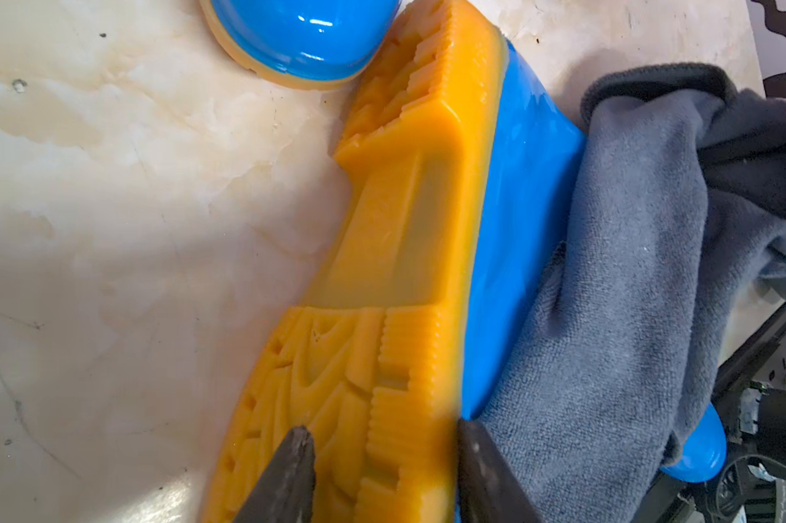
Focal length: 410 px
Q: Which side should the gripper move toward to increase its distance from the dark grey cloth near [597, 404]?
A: Left.
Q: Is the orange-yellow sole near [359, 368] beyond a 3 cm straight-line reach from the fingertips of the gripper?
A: No.
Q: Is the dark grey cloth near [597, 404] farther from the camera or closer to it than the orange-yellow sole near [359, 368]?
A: Farther.
